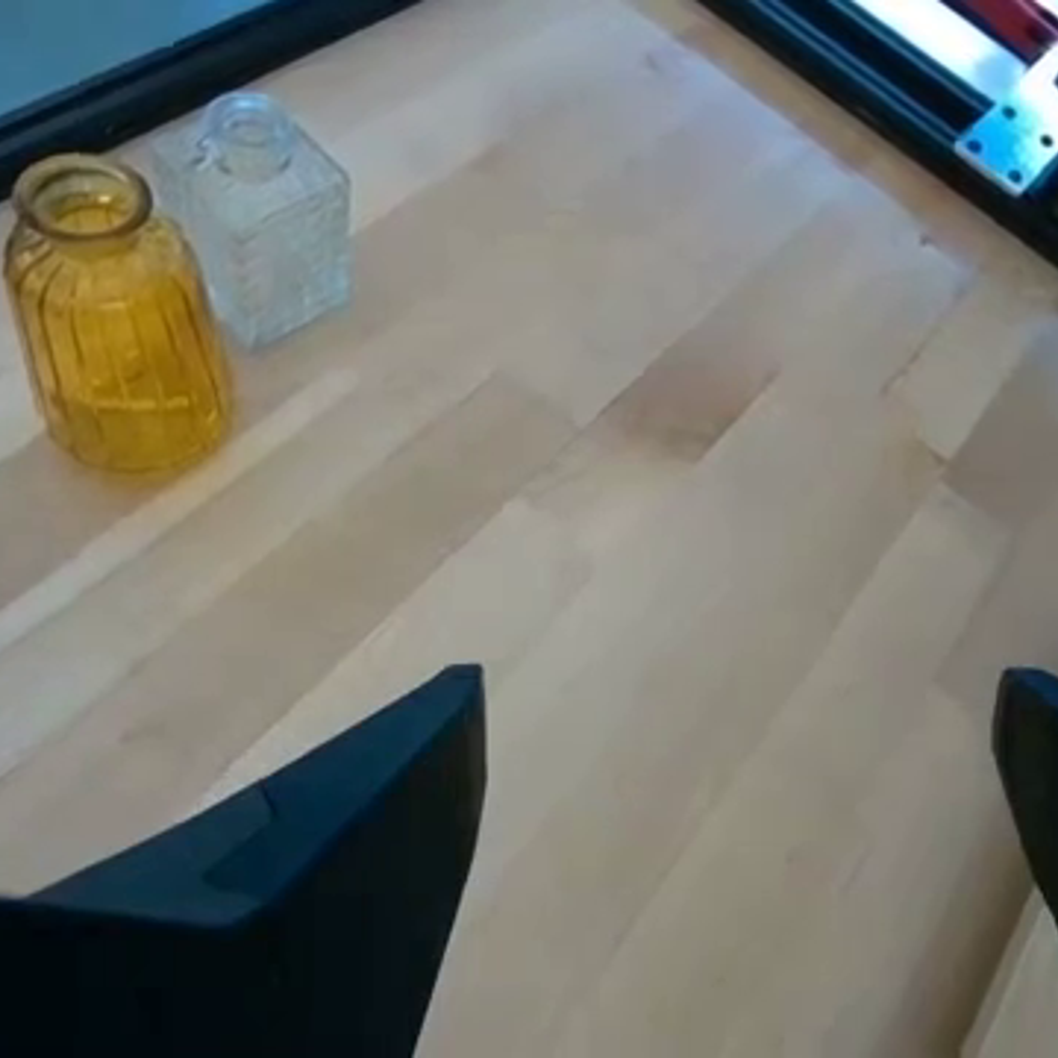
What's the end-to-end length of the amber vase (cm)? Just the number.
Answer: 11.3
